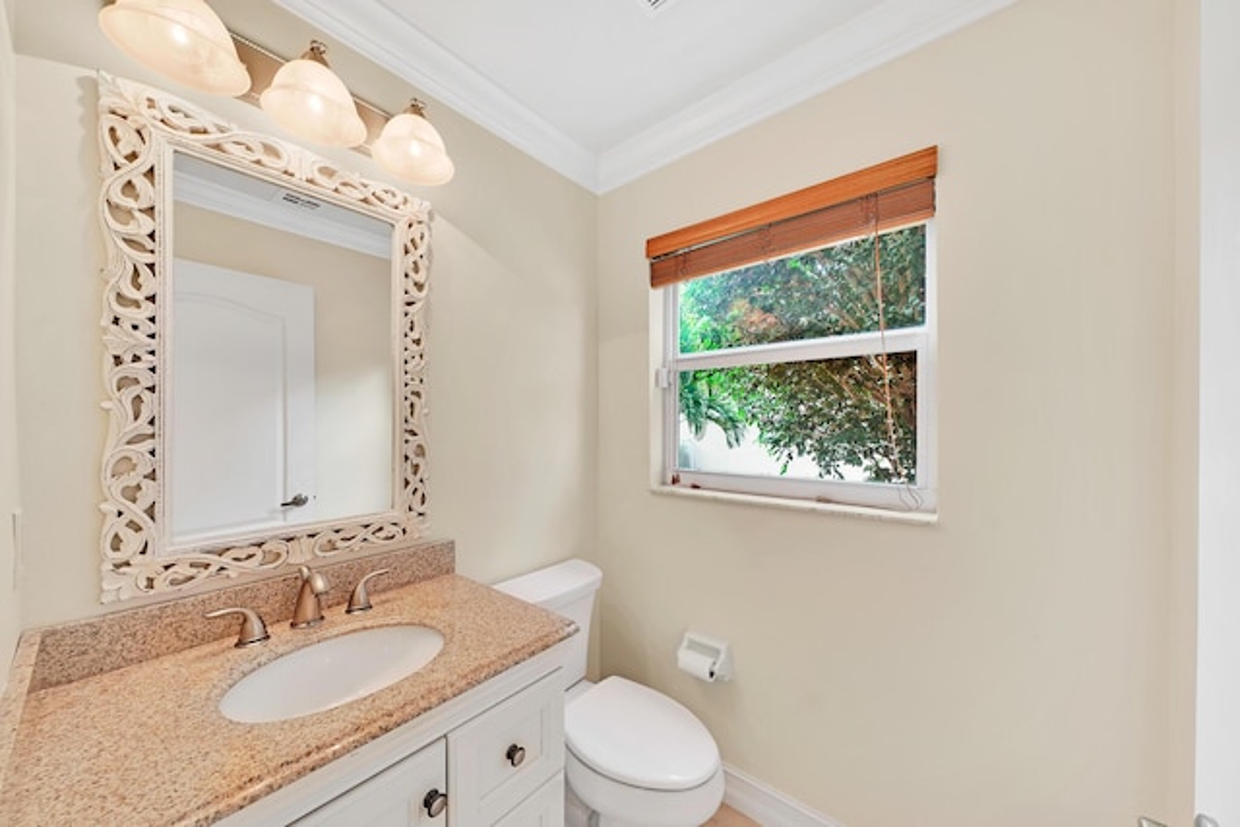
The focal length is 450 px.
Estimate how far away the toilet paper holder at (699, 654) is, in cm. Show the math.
Opposite edges: (676, 657), (729, 657)
Physical size ≈ 17.8 cm
Size in pixels = 729 − 676 = 53 px
Depth = focal length × physical size / size in pixels = 450 × 17.8 / 53 = 151.1 cm
